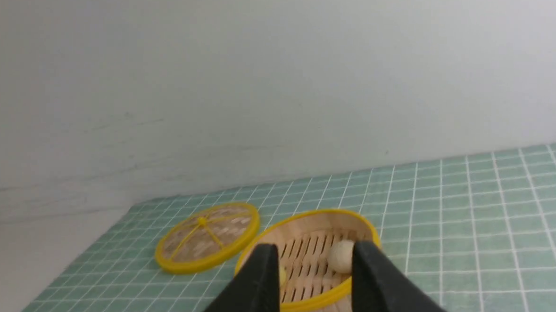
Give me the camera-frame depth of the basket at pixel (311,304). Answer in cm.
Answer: approximately 54 cm
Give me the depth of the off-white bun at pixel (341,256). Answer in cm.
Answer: approximately 61 cm
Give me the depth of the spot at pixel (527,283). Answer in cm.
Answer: approximately 52 cm
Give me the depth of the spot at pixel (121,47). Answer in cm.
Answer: approximately 97 cm
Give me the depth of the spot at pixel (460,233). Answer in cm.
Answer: approximately 65 cm
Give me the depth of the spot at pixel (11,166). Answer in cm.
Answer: approximately 132 cm
